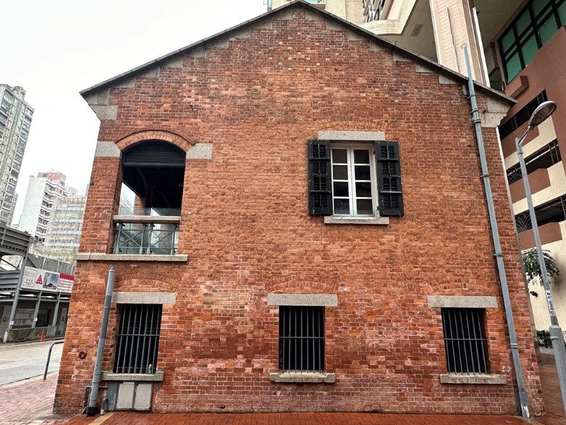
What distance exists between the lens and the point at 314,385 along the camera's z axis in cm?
691

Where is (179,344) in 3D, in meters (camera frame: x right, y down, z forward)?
(-2.07, 2.64, 7.09)

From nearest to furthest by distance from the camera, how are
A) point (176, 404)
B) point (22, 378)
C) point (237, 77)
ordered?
point (176, 404) → point (237, 77) → point (22, 378)

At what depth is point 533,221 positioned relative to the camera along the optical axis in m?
7.47

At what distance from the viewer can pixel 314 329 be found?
24.2ft

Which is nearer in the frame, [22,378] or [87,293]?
[87,293]

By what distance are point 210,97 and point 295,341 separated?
5.94m

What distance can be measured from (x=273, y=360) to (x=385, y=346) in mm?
2280

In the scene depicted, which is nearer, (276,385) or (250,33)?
(276,385)

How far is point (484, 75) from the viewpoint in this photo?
12867mm

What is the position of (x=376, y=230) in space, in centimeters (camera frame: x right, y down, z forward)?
(203, 40, 773)

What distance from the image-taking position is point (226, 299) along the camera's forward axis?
7324 millimetres

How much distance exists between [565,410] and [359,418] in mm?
3655

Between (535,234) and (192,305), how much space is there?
285 inches

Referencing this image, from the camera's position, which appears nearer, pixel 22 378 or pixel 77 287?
pixel 77 287

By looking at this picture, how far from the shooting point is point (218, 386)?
6.88 m

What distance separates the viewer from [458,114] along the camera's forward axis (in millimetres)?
8539

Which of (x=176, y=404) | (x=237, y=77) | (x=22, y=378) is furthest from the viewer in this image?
(x=22, y=378)

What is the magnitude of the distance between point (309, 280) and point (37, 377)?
9.64 m

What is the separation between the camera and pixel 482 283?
7461 mm

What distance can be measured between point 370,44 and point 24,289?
26.8 meters

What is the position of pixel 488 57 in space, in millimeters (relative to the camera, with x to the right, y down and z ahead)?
(15318, -11522, 26281)

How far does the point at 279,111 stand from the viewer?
27.9 feet
